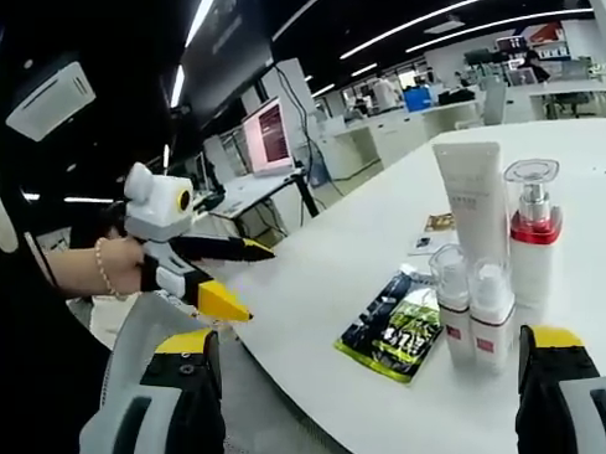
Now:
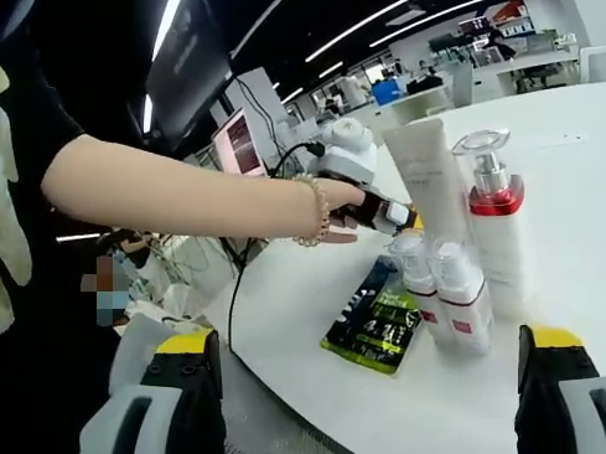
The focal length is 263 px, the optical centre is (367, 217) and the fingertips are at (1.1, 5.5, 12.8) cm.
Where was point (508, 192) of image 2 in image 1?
[549, 223]
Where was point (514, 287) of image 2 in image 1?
[537, 311]
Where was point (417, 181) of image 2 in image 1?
[463, 199]
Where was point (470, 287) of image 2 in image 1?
[502, 309]
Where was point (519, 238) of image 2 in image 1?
[551, 267]
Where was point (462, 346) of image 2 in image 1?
[479, 363]
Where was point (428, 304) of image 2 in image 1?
[456, 320]
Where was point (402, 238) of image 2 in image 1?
[442, 253]
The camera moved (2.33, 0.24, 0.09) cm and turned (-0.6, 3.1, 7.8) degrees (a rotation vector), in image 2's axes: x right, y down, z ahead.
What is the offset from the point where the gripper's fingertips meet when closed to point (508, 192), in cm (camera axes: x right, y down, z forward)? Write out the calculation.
Match in image 1: (549, 223)
Lens distortion: too large to triangulate
Depth by eye: about 15.5 cm
Right of the camera: about 9.3 cm
Down from the camera: about -1.6 cm
From the fingertips = (right, down, depth) - fingertips = (9.3, -1.6, 15.5) - (1.1, 5.5, 12.8) = (8.2, -7.1, 2.7) cm
Between the fingers? no
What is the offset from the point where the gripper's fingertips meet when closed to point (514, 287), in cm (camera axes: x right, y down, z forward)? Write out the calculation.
Match in image 1: (537, 311)
Lens distortion: too large to triangulate
Depth by eye: about 18.5 cm
Right of the camera: about 12.0 cm
Down from the camera: about 5.7 cm
From the fingertips = (right, down, depth) - fingertips = (12.0, 5.7, 18.5) - (1.1, 5.5, 12.8) = (10.9, 0.2, 5.7) cm
Between the fingers? no
